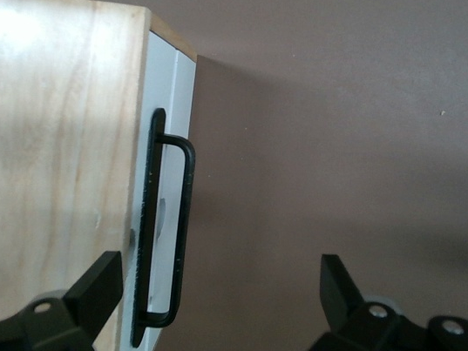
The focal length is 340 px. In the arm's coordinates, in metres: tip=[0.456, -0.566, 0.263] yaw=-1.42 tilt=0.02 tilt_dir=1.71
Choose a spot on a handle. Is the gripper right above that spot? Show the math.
Handle: pixel (145, 320)
Spot straight below the gripper: (240, 175)
Error right in the picture ≈ -0.072 m
Error up in the picture ≈ -0.085 m
Picture right, in the arm's axes = (cos(yaw), sin(yaw)) = (cos(-1.42), sin(-1.42)) = (0.150, -0.989)
Picture up, in the arm's axes = (-sin(yaw), cos(yaw)) = (0.989, 0.150)
Move = error right × picture right + error up × picture up = -0.072 × (0.150, -0.989) + (-0.085) × (0.989, 0.150) = (-0.095, 0.058) m
Target = tip + move = (0.456, -0.566) + (-0.095, 0.058) = (0.361, -0.508) m
Length of the move = √((-0.095)² + 0.058²) = 0.111 m
Lined up (within 0.02 m)? 0.111 ≥ 0.02, so no
